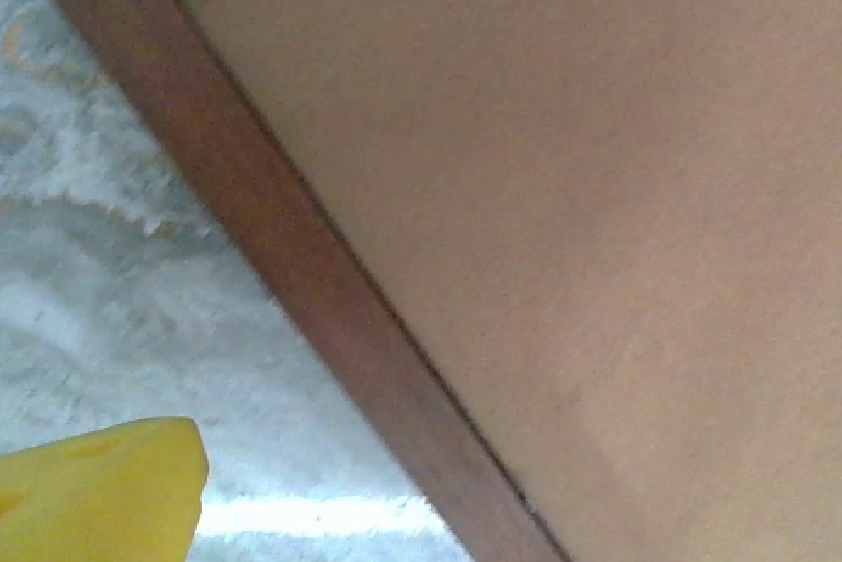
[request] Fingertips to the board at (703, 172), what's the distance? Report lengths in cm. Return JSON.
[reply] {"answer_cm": 9.7}
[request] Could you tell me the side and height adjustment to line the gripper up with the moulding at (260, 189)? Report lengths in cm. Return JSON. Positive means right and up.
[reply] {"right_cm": -5.1, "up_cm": 2.1}
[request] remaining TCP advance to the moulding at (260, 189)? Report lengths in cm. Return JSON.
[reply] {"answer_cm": 4.5}
